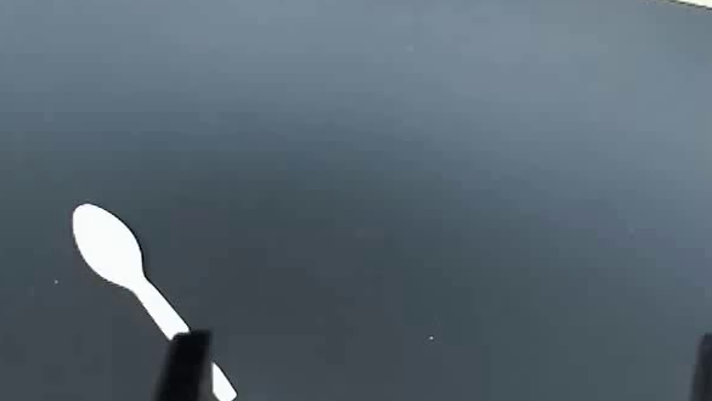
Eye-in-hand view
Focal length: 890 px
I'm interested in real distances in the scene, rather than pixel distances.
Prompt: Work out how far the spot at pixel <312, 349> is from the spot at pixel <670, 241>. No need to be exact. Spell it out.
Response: twenty-two centimetres

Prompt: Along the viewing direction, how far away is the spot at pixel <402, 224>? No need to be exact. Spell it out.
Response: fifty-two centimetres

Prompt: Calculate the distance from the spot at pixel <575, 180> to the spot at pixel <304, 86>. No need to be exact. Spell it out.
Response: sixteen centimetres

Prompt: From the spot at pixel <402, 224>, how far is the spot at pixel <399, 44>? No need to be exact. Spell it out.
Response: ten centimetres

